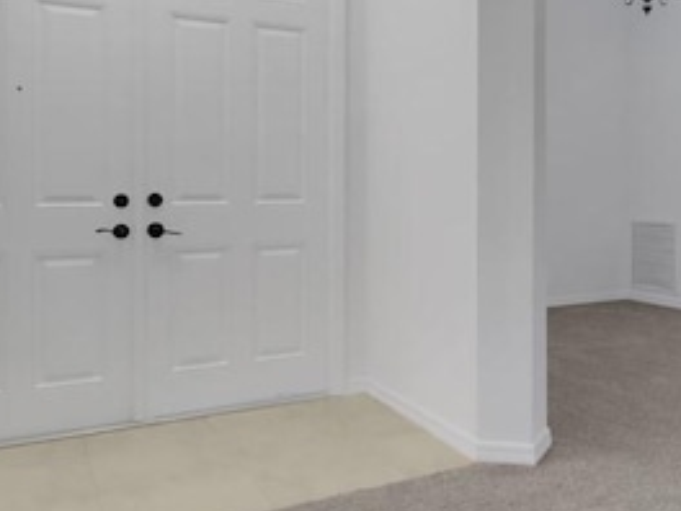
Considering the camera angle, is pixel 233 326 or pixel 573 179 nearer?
pixel 233 326

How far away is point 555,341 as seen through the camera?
215 inches

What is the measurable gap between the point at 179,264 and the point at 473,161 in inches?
64.3

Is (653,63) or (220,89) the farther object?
(653,63)

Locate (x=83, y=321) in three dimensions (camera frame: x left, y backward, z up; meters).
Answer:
(1.11, -3.95, -0.29)

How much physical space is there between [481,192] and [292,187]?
53.3 inches

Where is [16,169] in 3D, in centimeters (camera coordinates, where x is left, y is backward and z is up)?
(135, -380, 39)

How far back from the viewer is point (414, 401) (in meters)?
3.79

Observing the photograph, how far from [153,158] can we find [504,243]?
1.80 metres

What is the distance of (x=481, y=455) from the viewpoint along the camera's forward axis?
10.4 feet

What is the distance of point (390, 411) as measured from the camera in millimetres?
3969

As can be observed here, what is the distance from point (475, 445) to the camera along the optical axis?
3.18 m

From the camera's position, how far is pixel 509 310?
310 cm

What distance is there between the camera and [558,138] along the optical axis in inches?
274

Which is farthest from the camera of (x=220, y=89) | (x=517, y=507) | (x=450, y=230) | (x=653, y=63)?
(x=653, y=63)

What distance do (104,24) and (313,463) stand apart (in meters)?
2.20

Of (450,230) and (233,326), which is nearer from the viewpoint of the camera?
(450,230)

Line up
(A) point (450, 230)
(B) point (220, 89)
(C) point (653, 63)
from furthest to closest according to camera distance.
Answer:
(C) point (653, 63) > (B) point (220, 89) > (A) point (450, 230)

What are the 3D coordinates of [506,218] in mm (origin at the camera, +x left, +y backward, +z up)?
(-678, -3094, 151)

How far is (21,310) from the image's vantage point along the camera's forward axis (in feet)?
12.6

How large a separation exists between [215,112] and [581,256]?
4.25 metres

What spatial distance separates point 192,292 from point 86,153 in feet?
2.63

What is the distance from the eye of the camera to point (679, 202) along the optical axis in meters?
6.64
